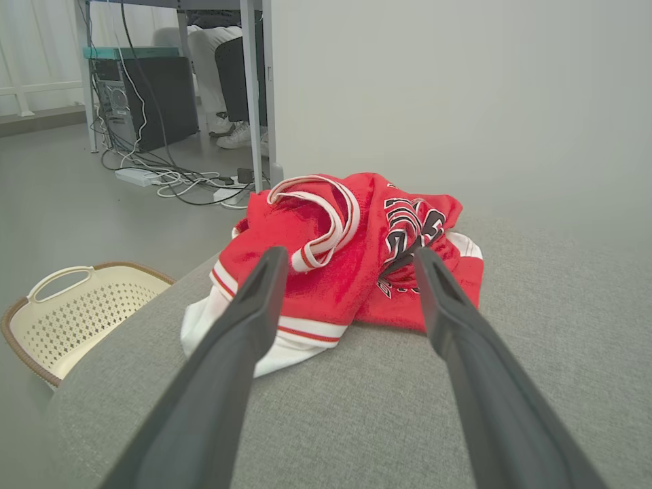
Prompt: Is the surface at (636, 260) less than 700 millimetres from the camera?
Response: Yes.

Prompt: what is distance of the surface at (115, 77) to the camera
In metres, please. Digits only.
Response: 1.802

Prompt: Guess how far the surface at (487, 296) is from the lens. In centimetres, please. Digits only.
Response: 29.5

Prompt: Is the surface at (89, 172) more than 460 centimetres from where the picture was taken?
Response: No.

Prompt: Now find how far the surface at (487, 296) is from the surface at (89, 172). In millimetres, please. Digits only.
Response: 2259

